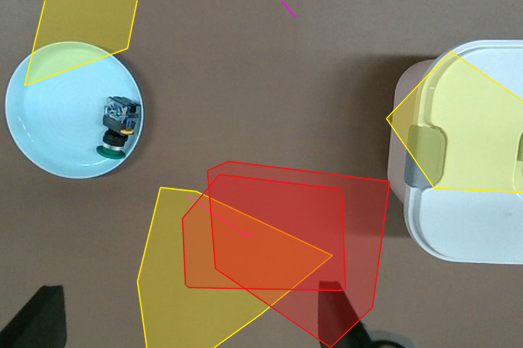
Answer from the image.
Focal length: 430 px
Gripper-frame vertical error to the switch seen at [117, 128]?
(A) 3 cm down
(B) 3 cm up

(B) 3 cm up

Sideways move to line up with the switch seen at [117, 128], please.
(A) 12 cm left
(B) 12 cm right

(A) 12 cm left

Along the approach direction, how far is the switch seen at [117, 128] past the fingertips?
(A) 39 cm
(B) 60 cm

(A) 39 cm

